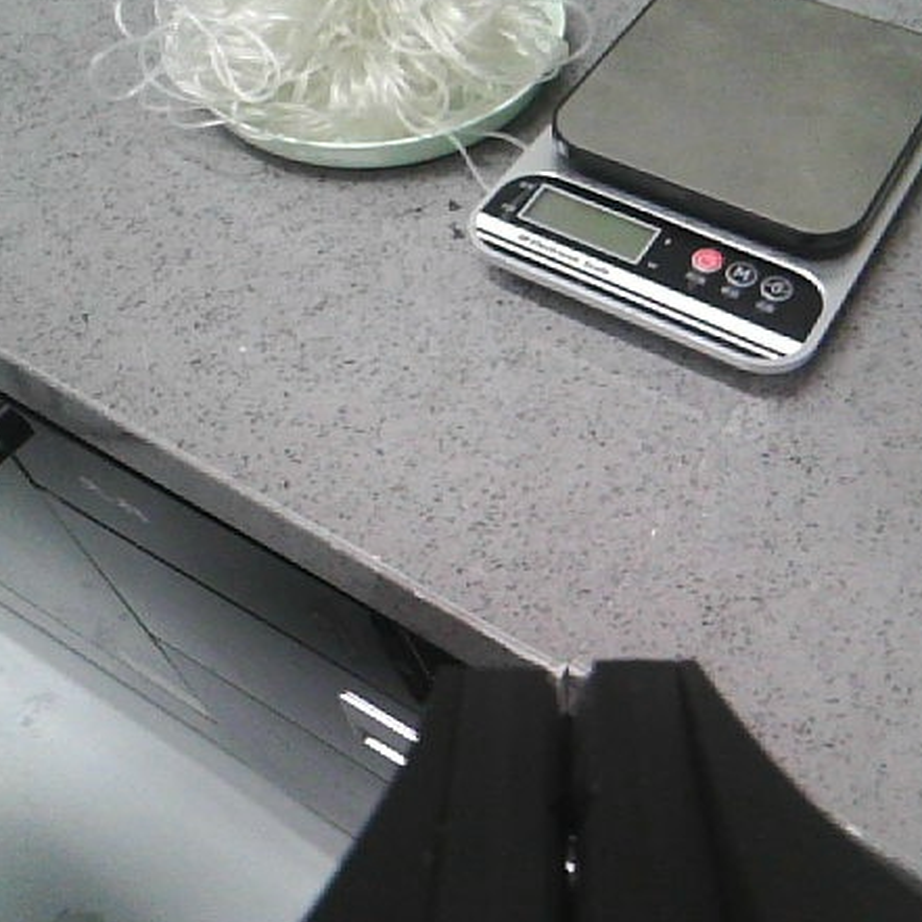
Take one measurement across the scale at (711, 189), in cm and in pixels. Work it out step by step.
Real span ≈ 14.0 cm
Opposite edges: (586, 77), (876, 244)
Apparent span = sqrt((876 - 586)^2 + (244 - 77)^2) = 335 px
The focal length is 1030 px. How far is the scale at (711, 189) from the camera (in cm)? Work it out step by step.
Depth = focal length * real span / apparent span = 1030 * 14.0 / 335 = 43.0 cm
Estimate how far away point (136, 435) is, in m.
0.38
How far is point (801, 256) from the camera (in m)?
0.40
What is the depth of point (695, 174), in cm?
40.8
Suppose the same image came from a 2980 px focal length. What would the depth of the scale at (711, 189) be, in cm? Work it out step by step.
Depth = focal length * real span / apparent span = 2980 * 14.0 / 335 = 124.5 cm
